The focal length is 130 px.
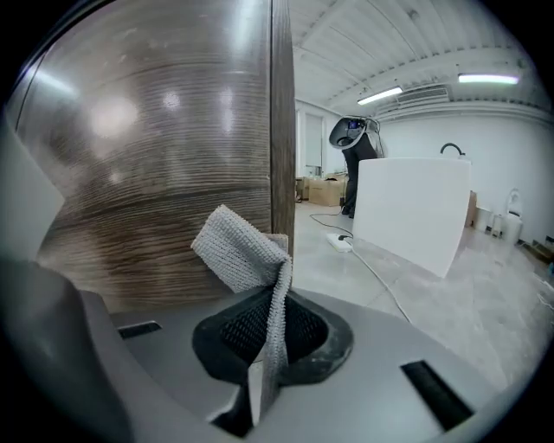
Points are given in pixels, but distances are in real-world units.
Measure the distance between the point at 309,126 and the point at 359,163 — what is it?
3269mm

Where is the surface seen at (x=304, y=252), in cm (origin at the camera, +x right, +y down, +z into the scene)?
(15.5, 17.7, 76.0)

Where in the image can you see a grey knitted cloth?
(241, 253)

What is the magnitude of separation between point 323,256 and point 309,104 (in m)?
4.160

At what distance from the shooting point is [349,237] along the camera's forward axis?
859 mm

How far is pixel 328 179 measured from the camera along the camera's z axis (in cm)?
236.0

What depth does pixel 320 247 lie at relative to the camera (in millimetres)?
800

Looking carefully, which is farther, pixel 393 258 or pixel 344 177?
pixel 344 177

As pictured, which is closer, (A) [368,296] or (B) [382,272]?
(A) [368,296]

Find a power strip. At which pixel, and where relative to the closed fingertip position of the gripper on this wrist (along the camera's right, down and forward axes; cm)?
(339, 243), offset (39.1, 7.9, 66.1)

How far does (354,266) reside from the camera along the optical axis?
23.15 inches

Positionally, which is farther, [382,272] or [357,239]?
[357,239]

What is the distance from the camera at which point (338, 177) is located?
2303mm

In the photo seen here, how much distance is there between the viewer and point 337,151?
3.561 metres

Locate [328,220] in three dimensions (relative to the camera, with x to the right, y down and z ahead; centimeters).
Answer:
(56.2, -2.6, 140.8)

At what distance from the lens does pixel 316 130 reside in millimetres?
3264

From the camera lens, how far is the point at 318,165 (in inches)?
142.04

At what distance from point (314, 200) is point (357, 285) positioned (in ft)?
7.351

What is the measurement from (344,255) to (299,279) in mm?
333
